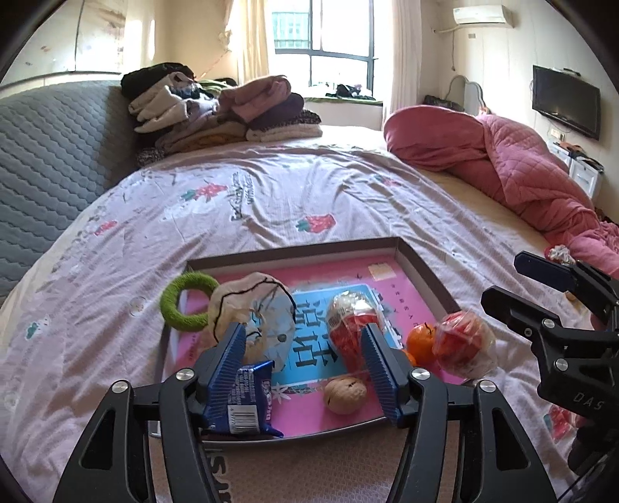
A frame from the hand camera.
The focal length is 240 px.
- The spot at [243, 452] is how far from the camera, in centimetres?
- about 14.2 cm
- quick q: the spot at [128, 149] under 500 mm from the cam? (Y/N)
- N
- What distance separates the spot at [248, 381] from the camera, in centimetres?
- about 15.6 cm
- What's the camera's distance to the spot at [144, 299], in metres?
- about 0.264 m
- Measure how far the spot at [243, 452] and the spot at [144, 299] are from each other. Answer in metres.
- about 0.230 m
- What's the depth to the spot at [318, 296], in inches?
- about 11.0 in
